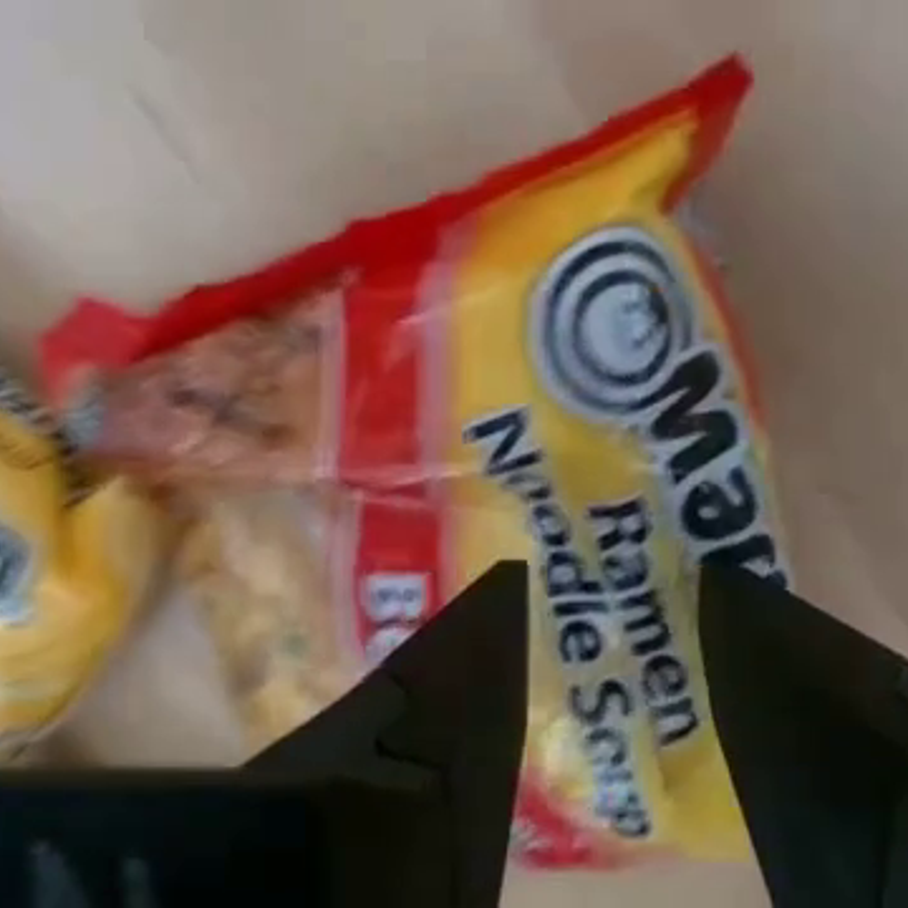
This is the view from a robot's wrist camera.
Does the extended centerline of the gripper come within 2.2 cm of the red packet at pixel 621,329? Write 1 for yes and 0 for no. 0
